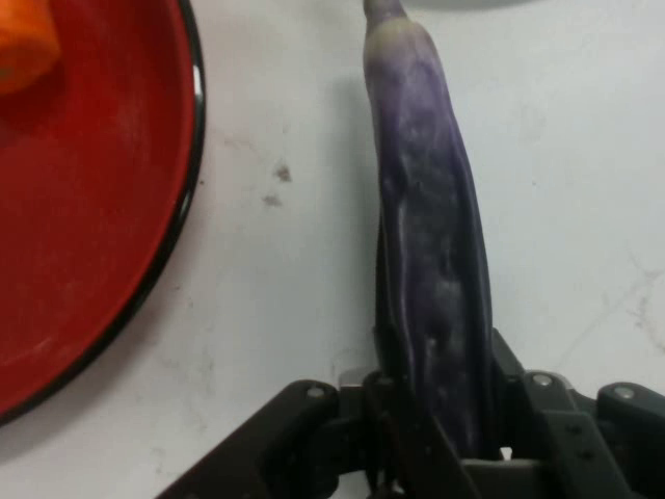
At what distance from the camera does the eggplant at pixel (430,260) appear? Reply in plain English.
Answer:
Approximately 16.4 cm.
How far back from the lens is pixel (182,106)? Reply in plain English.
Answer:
I'd say 22.0 cm.
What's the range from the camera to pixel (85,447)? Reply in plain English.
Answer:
Close to 25.1 cm.
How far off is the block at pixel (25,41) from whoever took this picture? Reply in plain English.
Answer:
It's roughly 22.6 cm from the lens.
